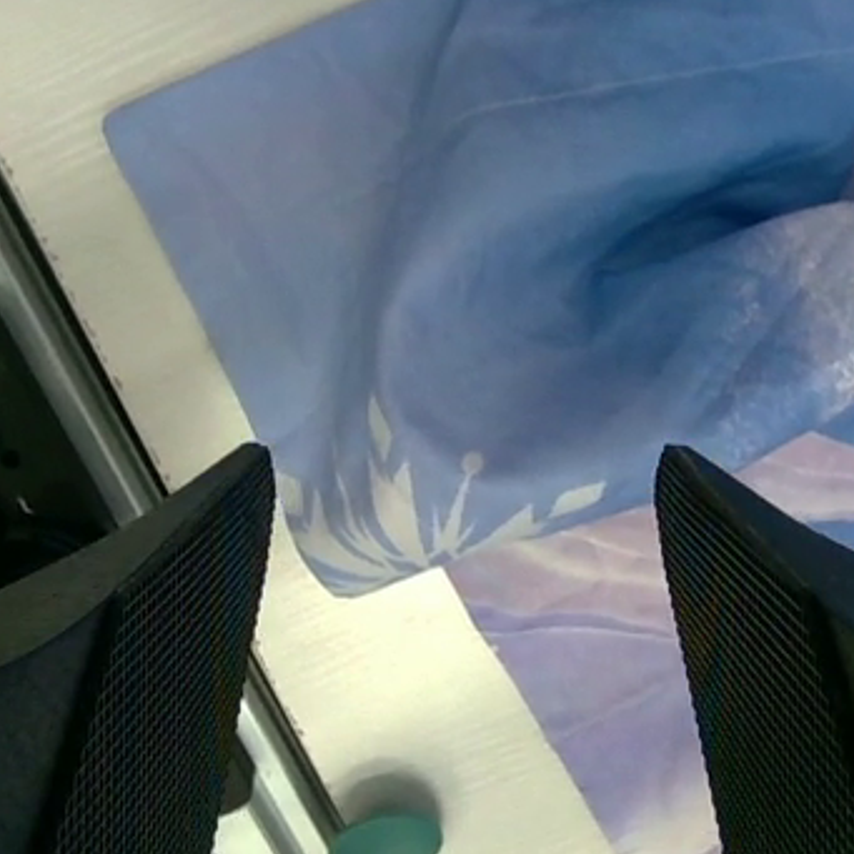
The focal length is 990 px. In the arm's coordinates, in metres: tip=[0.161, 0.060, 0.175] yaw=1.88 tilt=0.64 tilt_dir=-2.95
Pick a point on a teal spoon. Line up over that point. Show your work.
Teal spoon: at (389, 847)
Going straight down, the gripper lands at: (422, 306)
Offset right in the picture: about -0.013 m
Offset up in the picture: about -0.205 m
Picture right, in the arm's axes = (cos(yaw), sin(yaw)) = (cos(1.88), sin(1.88)) = (-0.304, 0.953)
Picture up, in the arm's axes = (-sin(yaw), cos(yaw)) = (-0.953, -0.304)
Move = offset right * picture right + offset up * picture up = -0.013 * (-0.304, 0.953) + (-0.205) * (-0.953, -0.304) = (0.199, 0.050) m
Goal = tip + move = (0.161, 0.060) + (0.199, 0.050) = (0.360, 0.110) m
Distance to move = sqrt(0.199^2 + 0.050^2) = 0.205 m
Lined up before the move (within 0.02 m)? 0.205 >= 0.02, so no
